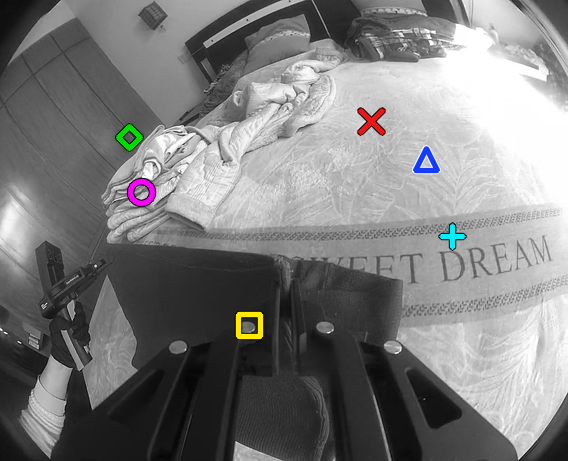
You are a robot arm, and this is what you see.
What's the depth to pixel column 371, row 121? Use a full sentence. In camera coordinates, pixel column 371, row 121 has a depth of 16.5in.
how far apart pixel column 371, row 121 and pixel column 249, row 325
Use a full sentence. The distance separating pixel column 371, row 121 and pixel column 249, row 325 is roughly 19.3in.
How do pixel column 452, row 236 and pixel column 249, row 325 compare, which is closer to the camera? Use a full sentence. Between pixel column 452, row 236 and pixel column 249, row 325, the one closer to the camera is pixel column 249, row 325.
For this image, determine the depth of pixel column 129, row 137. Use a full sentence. The z-distance from the camera to pixel column 129, row 137 is 59.2in.
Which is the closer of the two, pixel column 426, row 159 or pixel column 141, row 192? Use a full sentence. Between pixel column 426, row 159 and pixel column 141, row 192, the one that comes first in depth is pixel column 426, row 159.
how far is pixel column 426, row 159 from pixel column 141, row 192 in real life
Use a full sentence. distance from pixel column 141, row 192 to pixel column 426, row 159 is roughly 26.5in
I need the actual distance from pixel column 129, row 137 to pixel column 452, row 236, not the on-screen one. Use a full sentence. The 3D distance between pixel column 129, row 137 and pixel column 452, row 236 comes to 90.3in.
